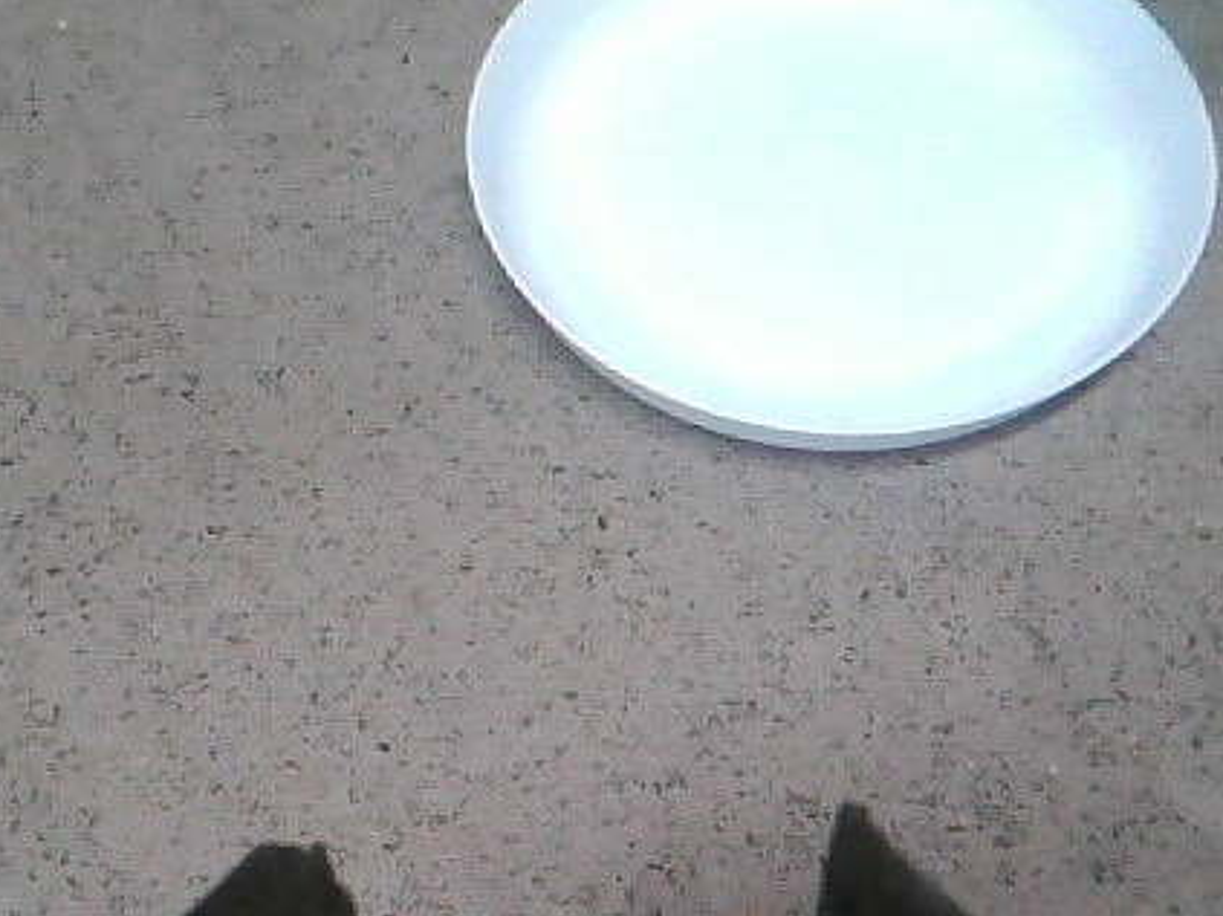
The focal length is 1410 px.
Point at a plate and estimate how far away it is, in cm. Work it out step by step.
Position in the image: (839, 223)
Edge pixels: (481, 222), (1209, 222)
Apparent size = 1209 − 481 = 728 px
Physical size ≈ 17.5 cm
Distance = focal length × physical size / apparent size = 1410 × 17.5 / 728 = 33.9 cm
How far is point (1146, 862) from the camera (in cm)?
28.7
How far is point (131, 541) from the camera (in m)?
0.33
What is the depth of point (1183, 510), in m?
0.33
